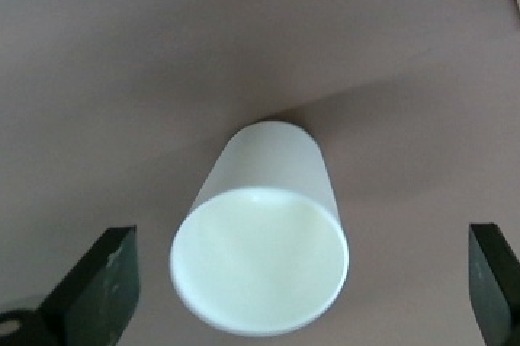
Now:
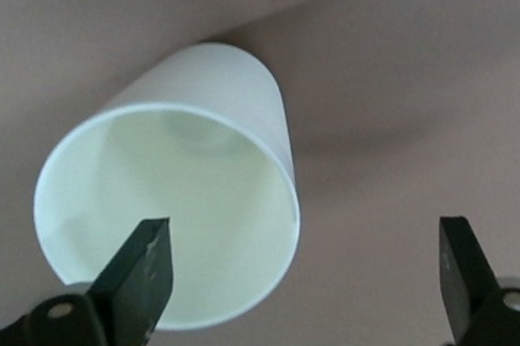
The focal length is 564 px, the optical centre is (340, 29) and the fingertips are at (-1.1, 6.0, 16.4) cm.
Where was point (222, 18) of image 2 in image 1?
[277, 103]
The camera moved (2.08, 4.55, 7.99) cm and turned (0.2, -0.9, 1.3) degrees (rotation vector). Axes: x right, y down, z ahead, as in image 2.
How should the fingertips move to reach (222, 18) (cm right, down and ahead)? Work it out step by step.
In image 1: (277, 103)
Lens distortion: small
With the camera's turn undone = (277, 103) rotated by (-0.2, 0.9, -1.3) degrees = (288, 106)
Parallax in y = 106 - 18 = 88 px
Pixels from centre = 106 - 29 = 77 px
Depth = (focal length * move down - pixels from centre * move ahead) / parallax = (564 * 4.55 - 77 * 7.99) / 88 = (2566.2 - 615.23) / 88 = 1950.97 / 88 = 22.2 cm
Right of the camera = (x - centre x) * depth / focal length = (222 - 340) * 22.2 / 564 = -4.6 cm
Down from the camera = (y - centre y) * depth / focal length = (18 - 29) * 22.2 / 564 = -0.4 cm
From the fingertips = (right, down, depth) - fingertips = (-4.6, -0.4, 22.2) - (-1.1, 6.0, 16.4) = (-3.5, -6.4, 5.8) cm
Between the fingers? no
